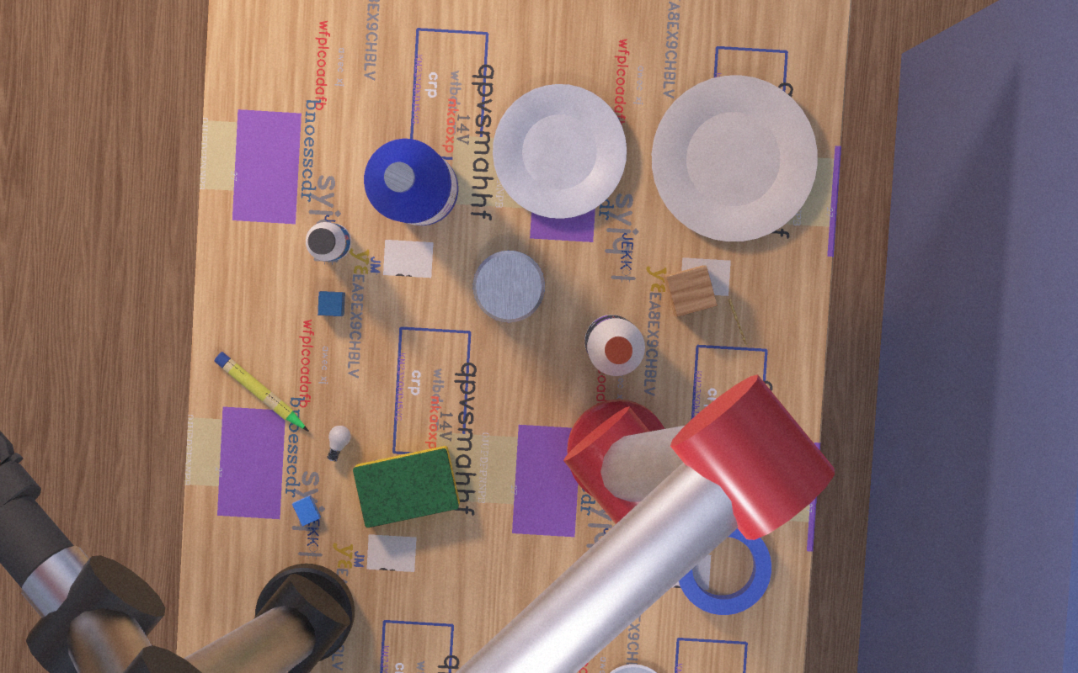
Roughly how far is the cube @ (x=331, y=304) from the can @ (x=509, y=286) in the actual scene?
Roughly 0.21 m in a straight line.
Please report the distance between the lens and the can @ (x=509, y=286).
Estimated at 1.92 m.
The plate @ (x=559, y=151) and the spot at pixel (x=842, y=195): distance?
Somewhere around 1.06 m.
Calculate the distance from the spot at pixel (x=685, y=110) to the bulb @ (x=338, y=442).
Around 0.57 m, point to point.
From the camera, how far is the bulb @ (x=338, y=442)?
Roughly 1.94 m from the viewpoint.
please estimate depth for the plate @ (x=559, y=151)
The plate @ (x=559, y=151) sits about 1.94 m away.
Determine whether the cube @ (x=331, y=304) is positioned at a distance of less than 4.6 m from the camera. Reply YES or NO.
YES
